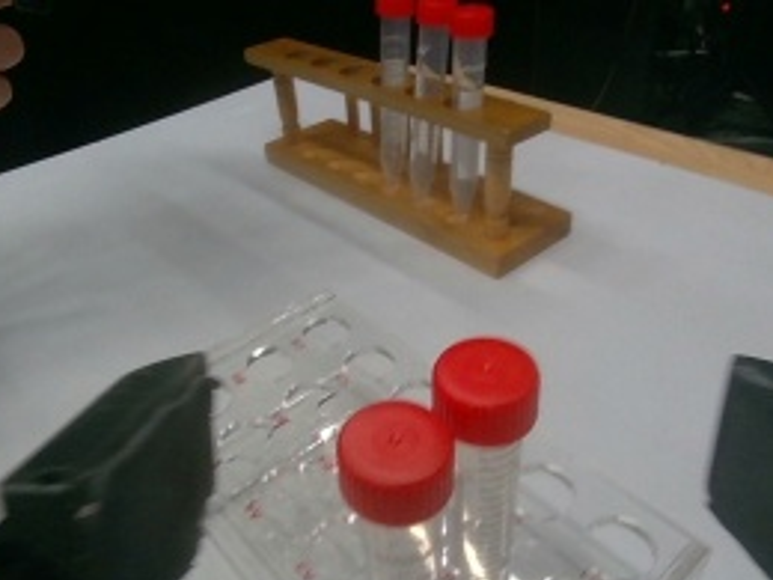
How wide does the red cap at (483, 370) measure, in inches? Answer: 0.7
